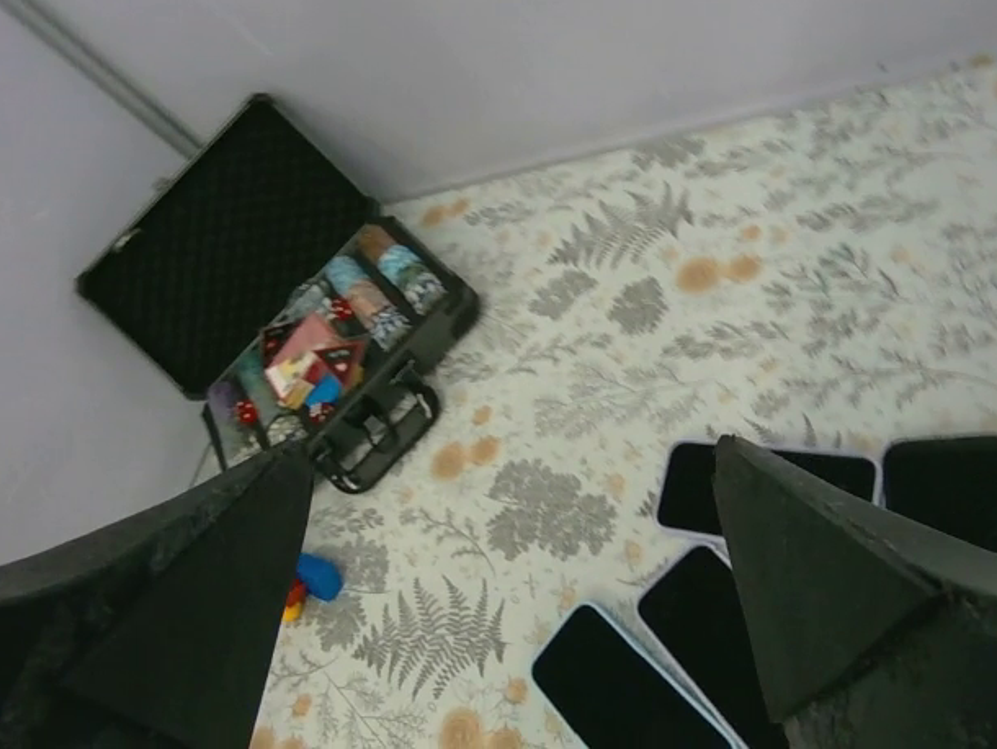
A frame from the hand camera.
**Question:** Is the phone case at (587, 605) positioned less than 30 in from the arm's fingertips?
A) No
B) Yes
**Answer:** B

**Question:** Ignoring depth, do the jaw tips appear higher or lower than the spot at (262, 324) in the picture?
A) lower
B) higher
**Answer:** A

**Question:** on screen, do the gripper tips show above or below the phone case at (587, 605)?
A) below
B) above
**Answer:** B

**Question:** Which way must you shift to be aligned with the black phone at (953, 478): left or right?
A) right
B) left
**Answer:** A

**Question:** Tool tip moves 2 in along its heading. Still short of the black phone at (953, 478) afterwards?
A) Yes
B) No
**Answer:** A

